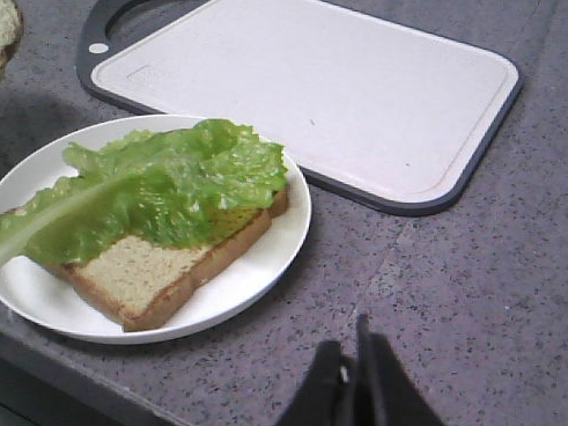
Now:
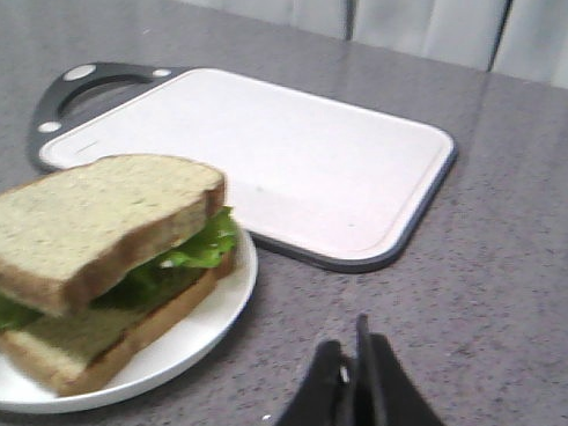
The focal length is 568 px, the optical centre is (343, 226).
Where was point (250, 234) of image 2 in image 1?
[303, 171]
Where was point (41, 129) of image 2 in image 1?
[90, 50]
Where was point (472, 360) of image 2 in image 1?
[532, 314]
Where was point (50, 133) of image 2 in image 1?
[99, 55]
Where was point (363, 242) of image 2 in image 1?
[420, 184]
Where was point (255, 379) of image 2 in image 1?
[312, 321]
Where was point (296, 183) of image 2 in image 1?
[351, 116]
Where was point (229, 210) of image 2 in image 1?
[281, 147]
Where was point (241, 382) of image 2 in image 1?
[298, 323]
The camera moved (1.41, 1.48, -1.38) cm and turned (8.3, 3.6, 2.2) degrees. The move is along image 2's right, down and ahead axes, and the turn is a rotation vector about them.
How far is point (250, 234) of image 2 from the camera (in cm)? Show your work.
Match in image 1: (303, 171)
Lens distortion: small
Corrected for the turn = (303, 171) rotated by (-8.3, -3.6, -2.2) degrees = (267, 256)
Disparity in y = 256 − 234 = 22 px
Pixels from centre = 256 − 226 = 30 px
Depth = (focal length × move down − pixels from centre × move ahead) / disparity = (568 × 1.48 − 30 × (-1.38)) / 22 = (840.64 − (-41.4)) / 22 = 882.04 / 22 = 40.1 cm
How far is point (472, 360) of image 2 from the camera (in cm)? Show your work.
Match in image 1: (532, 314)
Lens distortion: small
Corrected for the turn = (532, 314) rotated by (-8.3, -3.6, -2.2) degrees = (503, 391)
Disparity in x = 503 − 472 = 31 px
Pixels from centre = 503 − 343 = 160 px
Depth = (focal length × move right − pixels from centre × move ahead) / disparity = (568 × 1.41 − 160 × (-1.38)) / 31 = (800.88 − (-220.8)) / 31 = 1021.68 / 31 = 33.0 cm
